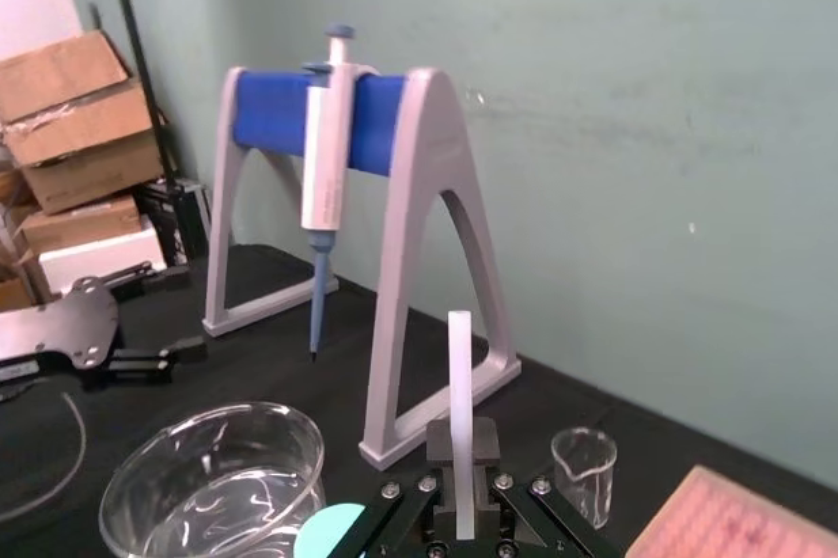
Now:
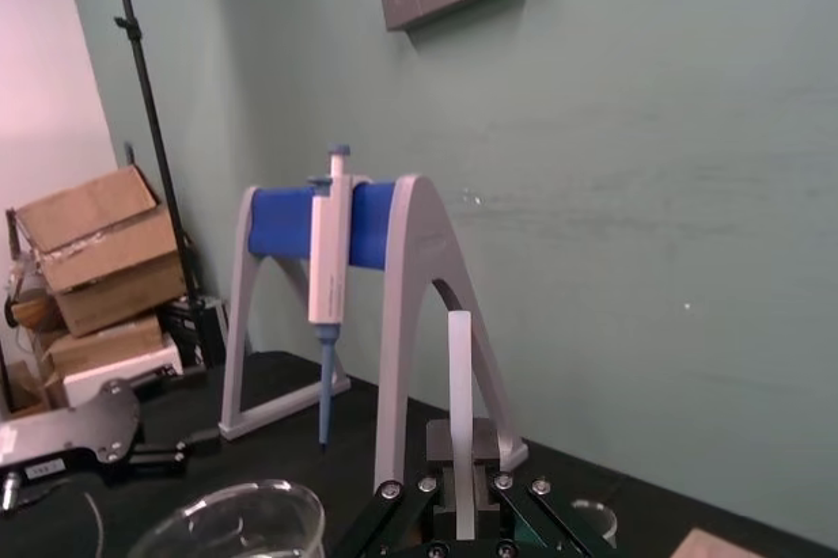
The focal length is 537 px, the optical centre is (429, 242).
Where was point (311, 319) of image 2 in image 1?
[305, 225]
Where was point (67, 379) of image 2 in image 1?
[42, 256]
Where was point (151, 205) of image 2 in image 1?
[122, 78]
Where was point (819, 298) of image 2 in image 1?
[833, 230]
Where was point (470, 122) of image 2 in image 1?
[480, 9]
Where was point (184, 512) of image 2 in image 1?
[170, 431]
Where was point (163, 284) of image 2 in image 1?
[139, 164]
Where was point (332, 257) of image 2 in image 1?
[330, 158]
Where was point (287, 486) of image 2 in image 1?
[284, 410]
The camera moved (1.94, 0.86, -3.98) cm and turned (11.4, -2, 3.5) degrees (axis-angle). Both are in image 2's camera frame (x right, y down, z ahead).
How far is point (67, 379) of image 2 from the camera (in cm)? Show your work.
Same point in image 1: (42, 256)
Lens distortion: small
With the camera's turn undone = (42, 256) rotated by (-11.4, 2, -3.5) degrees = (64, 387)
Disparity in y = 387 − 379 = 8 px, too small to triangulate
Depth ≈ 153.5 cm
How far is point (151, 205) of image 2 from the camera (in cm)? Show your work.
Same point in image 1: (122, 78)
Lens distortion: small
With the camera's turn undone = (122, 78) rotated by (-11.4, 2, -3.5) degrees = (151, 209)
Disparity in y = 209 − 205 = 4 px, too small to triangulate
Depth ≈ 171.1 cm
